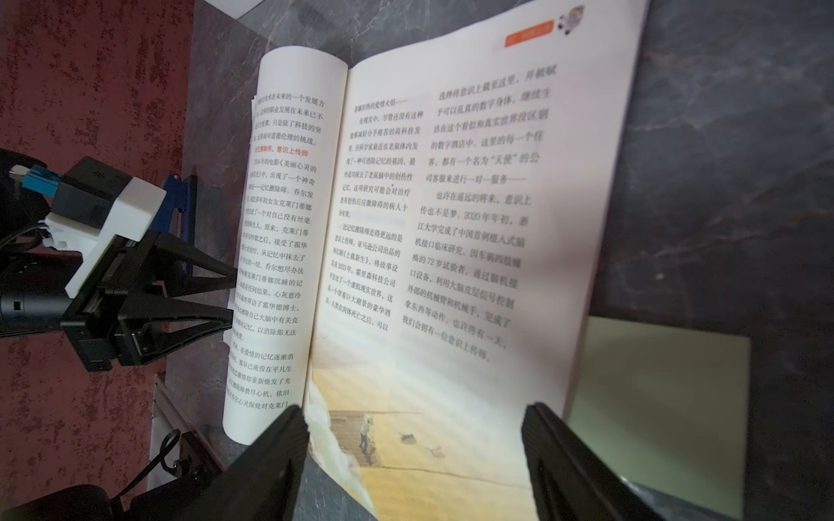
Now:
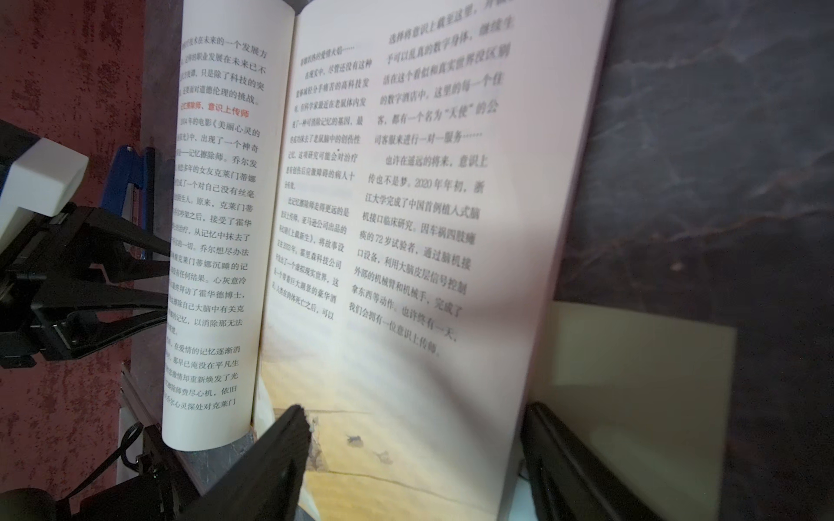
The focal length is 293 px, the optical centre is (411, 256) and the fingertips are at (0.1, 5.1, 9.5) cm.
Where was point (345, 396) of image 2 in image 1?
[399, 398]
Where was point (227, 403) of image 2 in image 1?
[280, 405]
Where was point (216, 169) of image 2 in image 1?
[280, 200]
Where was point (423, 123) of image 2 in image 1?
[471, 166]
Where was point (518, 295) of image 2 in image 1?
[560, 309]
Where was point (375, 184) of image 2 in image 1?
[427, 215]
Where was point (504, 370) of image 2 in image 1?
[549, 372]
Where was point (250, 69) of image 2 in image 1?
[311, 117]
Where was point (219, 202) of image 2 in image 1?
[281, 228]
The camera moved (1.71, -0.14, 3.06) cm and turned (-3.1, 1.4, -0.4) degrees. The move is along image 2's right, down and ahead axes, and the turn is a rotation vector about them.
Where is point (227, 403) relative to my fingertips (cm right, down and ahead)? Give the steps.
Match in image 1: (280, 405)
Lens distortion: small
Without the rotation = (280, 405) rotated by (3.1, -1.4, 0.4) degrees = (274, 386)
Disparity in x = 274 − 227 = 47 px
Pixels from centre = 274 − 411 = -137 px
Depth = (focal length × move right − pixels from centre × move ahead) / disparity = (293 × 1.71 − (-137) × 3.06) / 47 = (501.03 − (-419.22)) / 47 = 920.25 / 47 = 19.6 cm
Right of the camera ≈ -12.3 cm
Down from the camera ≈ 9.3 cm
Offset = (right, down, depth) − fingertips = (-12.3, 9.3, 19.6) − (0.1, 5.1, 9.5) = (-12.4, 4.2, 10.1) cm
Between the fingers? no
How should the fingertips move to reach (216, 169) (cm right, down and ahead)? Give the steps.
Match in image 1: (280, 200)
Lens distortion: small
Without the rotation = (280, 200) rotated by (3.1, -1.4, 0.4) degrees = (270, 182)
Disparity in x = 270 − 216 = 54 px
Pixels from centre = 270 − 411 = -141 px
Depth = (focal length × move right − pixels from centre × move ahead) / disparity = (293 × 1.71 − (-141) × 3.06) / 54 = (501.03 − (-431.46)) / 54 = 932.49 / 54 = 17.3 cm
Right of the camera ≈ -11.5 cm
Down from the camera ≈ -4.8 cm
Offset = (right, down, depth) − fingertips = (-11.5, -4.8, 17.3) − (0.1, 5.1, 9.5) = (-11.6, -9.9, 7.8) cm
Between the fingers? no
